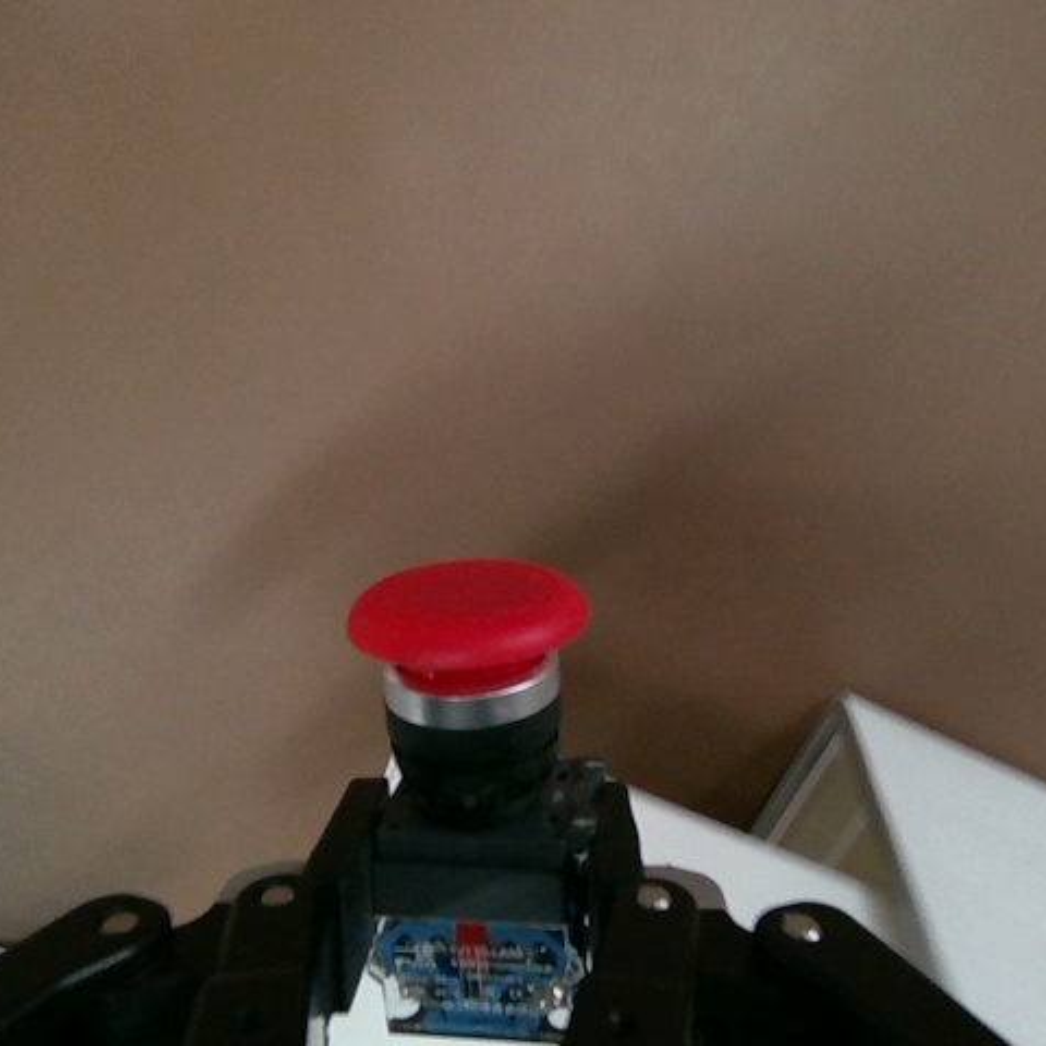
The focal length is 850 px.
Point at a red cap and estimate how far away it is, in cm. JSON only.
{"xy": [463, 626], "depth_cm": 12.9}
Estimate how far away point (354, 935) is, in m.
0.13
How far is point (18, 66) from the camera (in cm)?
41.5
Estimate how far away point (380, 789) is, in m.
0.15
